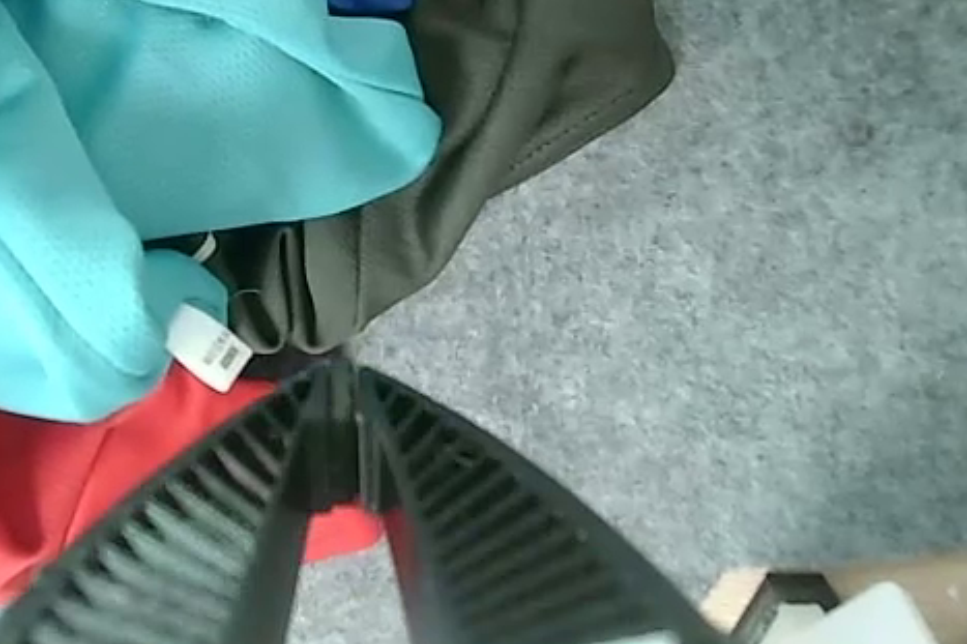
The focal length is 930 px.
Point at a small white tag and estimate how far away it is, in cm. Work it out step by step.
Location: (216, 346)
Endpoints: (188, 372), (220, 323)
Size in the image = √((220 − 188)² + (372 − 323)²) = 59 px
Real size ≈ 1.0 cm
Depth = focal length × real size ÷ size in the image = 930 × 1.0 ÷ 59 = 15.8 cm
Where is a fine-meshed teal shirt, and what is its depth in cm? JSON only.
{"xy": [116, 125], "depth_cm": 15.6}
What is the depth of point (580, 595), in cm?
8.5
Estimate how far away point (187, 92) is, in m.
0.160
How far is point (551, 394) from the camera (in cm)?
24.1
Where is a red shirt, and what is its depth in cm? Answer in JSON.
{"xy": [13, 487], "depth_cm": 17.2}
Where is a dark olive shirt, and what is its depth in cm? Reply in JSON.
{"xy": [529, 63], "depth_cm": 19.6}
